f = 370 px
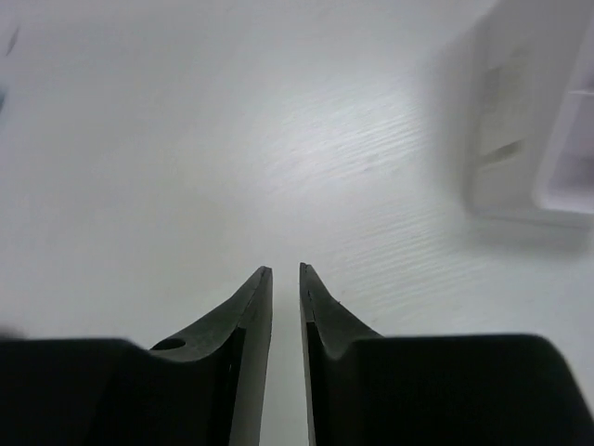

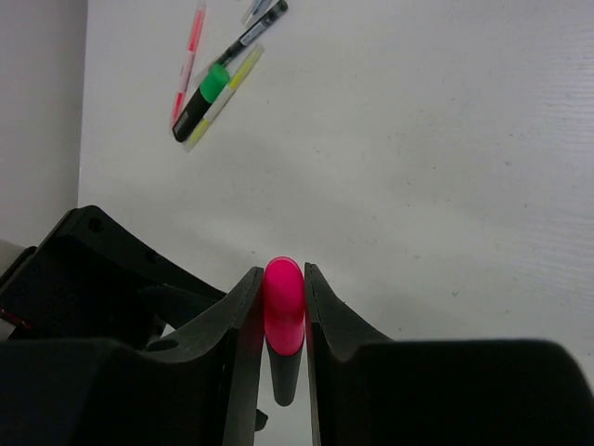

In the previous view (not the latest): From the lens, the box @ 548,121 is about 7.3 inches away.
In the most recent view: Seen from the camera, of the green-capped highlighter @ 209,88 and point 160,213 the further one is point 160,213.
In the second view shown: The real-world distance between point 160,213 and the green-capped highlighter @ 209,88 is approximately 7.2 inches.
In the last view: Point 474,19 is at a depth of 9.2 inches.
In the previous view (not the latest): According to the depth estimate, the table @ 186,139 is 9.4 inches from the camera.
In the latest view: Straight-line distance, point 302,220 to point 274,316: 7.9 inches.
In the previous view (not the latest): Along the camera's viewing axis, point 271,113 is 9.4 inches out.
